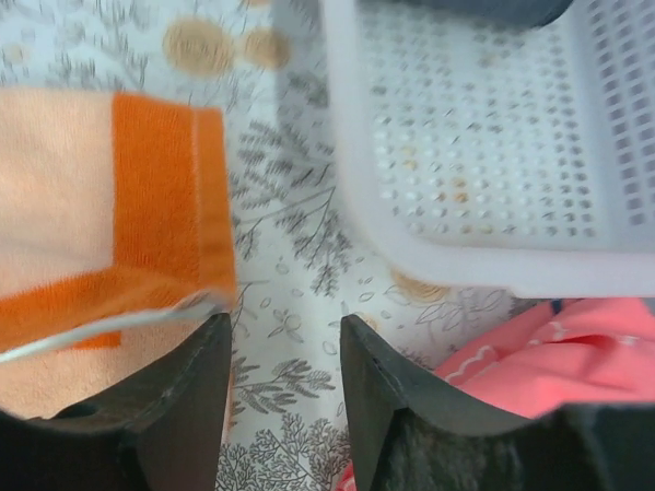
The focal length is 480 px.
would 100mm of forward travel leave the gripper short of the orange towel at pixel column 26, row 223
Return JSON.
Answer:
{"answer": false}
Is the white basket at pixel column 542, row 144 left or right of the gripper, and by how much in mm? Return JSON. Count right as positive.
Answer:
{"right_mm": 171}
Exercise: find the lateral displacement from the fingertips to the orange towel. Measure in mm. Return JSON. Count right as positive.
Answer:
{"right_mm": -126}
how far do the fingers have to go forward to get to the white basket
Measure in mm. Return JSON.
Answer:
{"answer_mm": 183}
